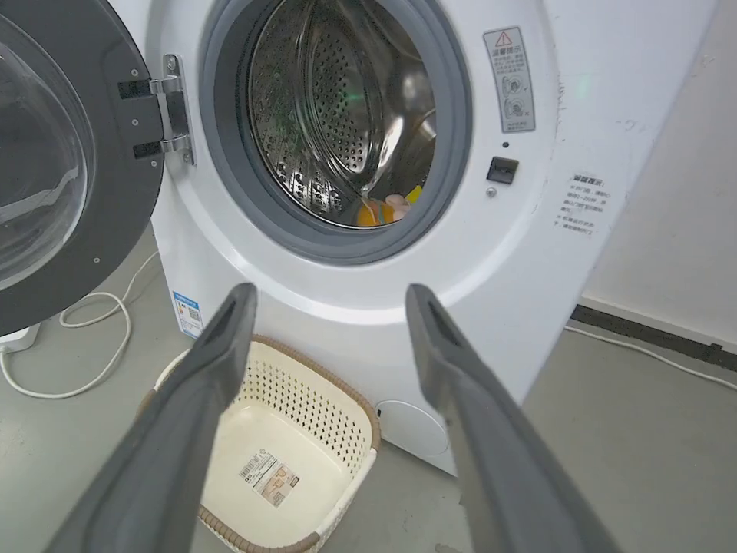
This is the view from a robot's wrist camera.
Guess how far point (573,79) is from the lens. Use mm.
About 285 mm.
how much farther is point (361,189) compared to point (69,265)
Use mm.
About 406 mm.
depth from camera for point (492,263)
Use mm.
About 391 mm.
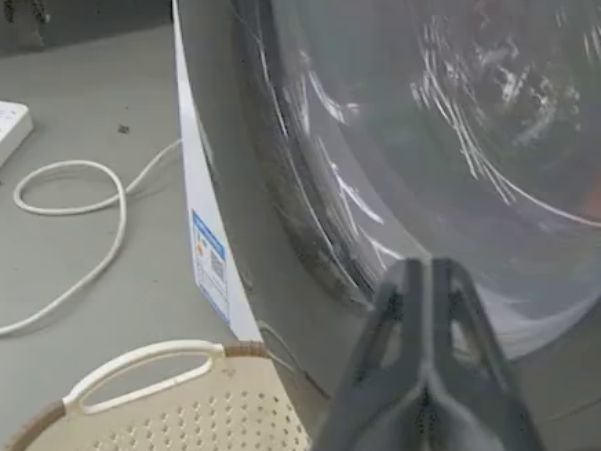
Guess how far point (246,411) is from the lens. Use mm.
About 574 mm.
how much farther is point (98,218) compared to point (357,258)
Use mm.
About 515 mm.
depth from camera for point (95,152)
Use mm.
About 1004 mm.
